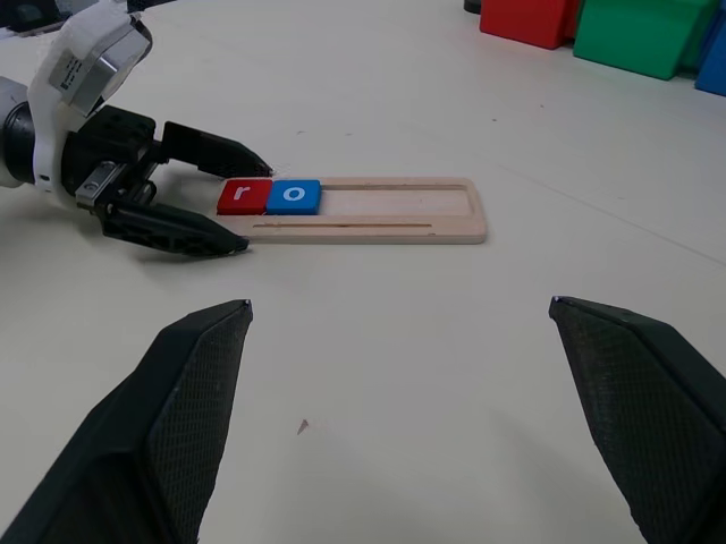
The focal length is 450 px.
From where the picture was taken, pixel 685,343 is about 0.071 metres away.
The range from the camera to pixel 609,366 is 0.081 metres.
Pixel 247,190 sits 0.283 metres from the camera.
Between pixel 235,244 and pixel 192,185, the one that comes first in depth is pixel 235,244.
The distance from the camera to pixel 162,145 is 0.285 metres.
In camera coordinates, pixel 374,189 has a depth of 0.294 metres.
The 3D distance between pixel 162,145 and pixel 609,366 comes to 0.284 metres.
